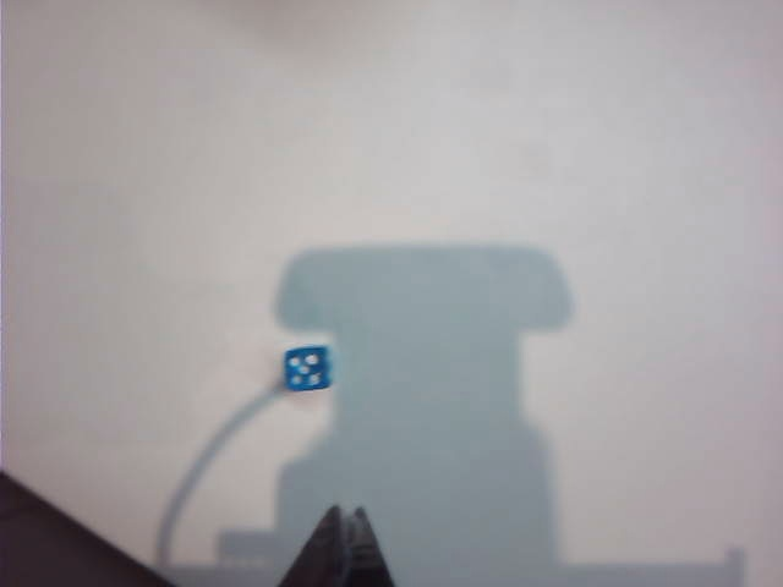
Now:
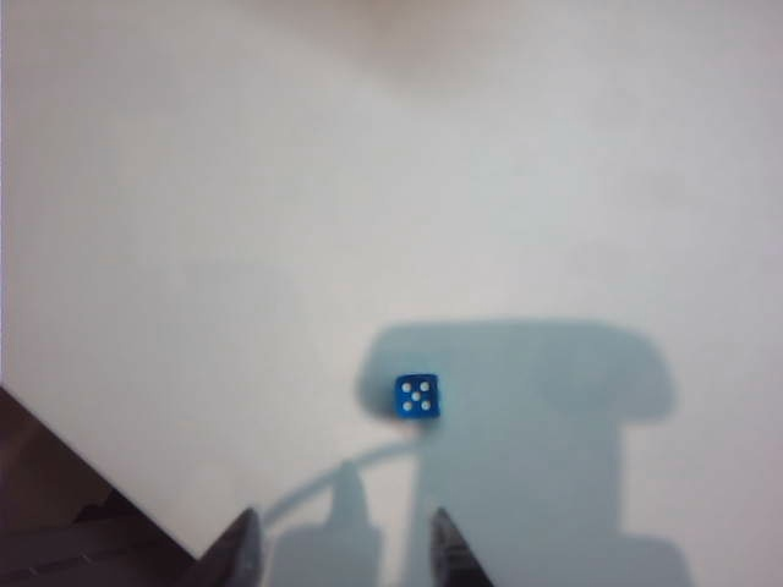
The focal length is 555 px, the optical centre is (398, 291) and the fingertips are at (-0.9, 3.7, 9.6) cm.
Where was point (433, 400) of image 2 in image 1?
[323, 372]
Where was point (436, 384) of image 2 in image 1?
[325, 356]
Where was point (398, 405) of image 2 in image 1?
[287, 379]
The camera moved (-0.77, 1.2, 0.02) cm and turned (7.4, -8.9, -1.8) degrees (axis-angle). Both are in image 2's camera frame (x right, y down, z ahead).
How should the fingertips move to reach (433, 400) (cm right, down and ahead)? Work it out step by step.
Same point in image 1: (323, 372)
Lens distortion: small
Corrected for the turn = (323, 372) rotated by (-7.4, 8.9, 1.8) degrees = (405, 445)
Parallax in y = 445 - 400 = 45 px
Pixels from centre = 445 - 291 = 154 px
Depth = (focal length × move down - pixels from centre × move ahead) / parallax = (555 × 1.2 - 154 × 0.02) / 45 = (666 - 3.08) / 45 = 662.92 / 45 = 14.7 cm
Right of the camera = (x - centre x) × depth / focal length = (433 - 398) × 14.7 / 555 = 0.9 cm
Down from the camera = (y - centre y) × depth / focal length = (400 - 291) × 14.7 / 555 = 2.9 cm
Offset = (right, down, depth) - fingertips = (0.9, 2.9, 14.7) - (-0.9, 3.7, 9.6) = (1.8, -0.8, 5.1) cm
Between the fingers? no
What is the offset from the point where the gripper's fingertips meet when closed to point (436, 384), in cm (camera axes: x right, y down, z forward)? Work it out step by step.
Same point in image 1: (325, 356)
Lens distortion: small
Corrected for the turn = (325, 356) rotated by (-7.4, 8.9, 1.8) degrees = (408, 428)
Parallax in y = 428 - 384 = 44 px
Pixels from centre = 428 - 291 = 137 px
Depth = (focal length × move down - pixels from centre × move ahead) / parallax = (555 × 1.2 - 137 × 0.02) / 44 = (666 - 2.74) / 44 = 663.26 / 44 = 15.1 cm
Right of the camera = (x - centre x) × depth / focal length = (436 - 398) × 15.1 / 555 = 1.0 cm
Down from the camera = (y - centre y) × depth / focal length = (384 - 291) × 15.1 / 555 = 2.5 cm
Offset = (right, down, depth) - fingertips = (1.0, 2.5, 15.1) - (-0.9, 3.7, 9.6) = (1.9, -1.2, 5.5) cm
Between the fingers? no
